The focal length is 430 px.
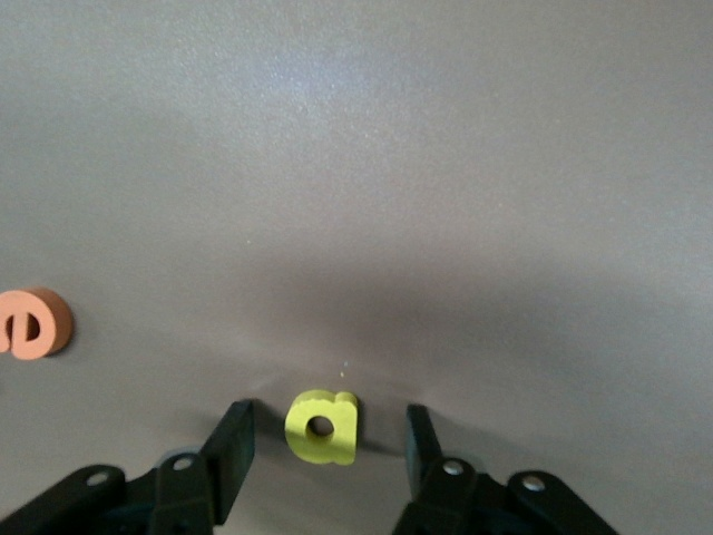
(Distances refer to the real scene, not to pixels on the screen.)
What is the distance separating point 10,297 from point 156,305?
47mm

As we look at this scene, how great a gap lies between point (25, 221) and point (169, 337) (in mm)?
65

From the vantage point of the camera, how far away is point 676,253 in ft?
0.454

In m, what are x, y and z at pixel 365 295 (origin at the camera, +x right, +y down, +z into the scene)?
(0.002, 0.009, 0.147)

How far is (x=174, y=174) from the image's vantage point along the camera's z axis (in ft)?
0.475

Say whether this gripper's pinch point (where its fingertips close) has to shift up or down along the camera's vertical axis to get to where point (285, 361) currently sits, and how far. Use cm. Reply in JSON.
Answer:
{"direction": "up", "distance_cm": 2.7}

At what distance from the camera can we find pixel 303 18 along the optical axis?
0.135 meters

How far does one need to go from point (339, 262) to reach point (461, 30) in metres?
0.082

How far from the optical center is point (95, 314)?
0.506 ft

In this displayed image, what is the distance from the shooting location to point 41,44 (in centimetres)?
14.0

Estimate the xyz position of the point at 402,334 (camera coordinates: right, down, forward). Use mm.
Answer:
(15, 23, 148)

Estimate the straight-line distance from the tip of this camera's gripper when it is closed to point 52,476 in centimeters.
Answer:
11.0

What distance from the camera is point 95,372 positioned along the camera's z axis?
158 millimetres

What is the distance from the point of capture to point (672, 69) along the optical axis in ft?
0.428

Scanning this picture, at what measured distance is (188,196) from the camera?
0.478 ft

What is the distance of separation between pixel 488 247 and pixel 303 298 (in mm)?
64

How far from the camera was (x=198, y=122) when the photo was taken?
0.142m

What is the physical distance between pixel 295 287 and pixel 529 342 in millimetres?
82

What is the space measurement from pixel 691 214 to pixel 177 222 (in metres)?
0.169

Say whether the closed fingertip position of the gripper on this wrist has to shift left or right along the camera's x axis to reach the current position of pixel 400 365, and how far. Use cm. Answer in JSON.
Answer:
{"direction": "right", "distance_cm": 2.5}

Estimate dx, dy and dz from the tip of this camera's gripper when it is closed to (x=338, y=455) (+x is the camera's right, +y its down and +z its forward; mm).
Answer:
(3, 5, -15)

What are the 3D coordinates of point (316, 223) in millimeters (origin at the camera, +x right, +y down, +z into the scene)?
(-14, -15, 144)
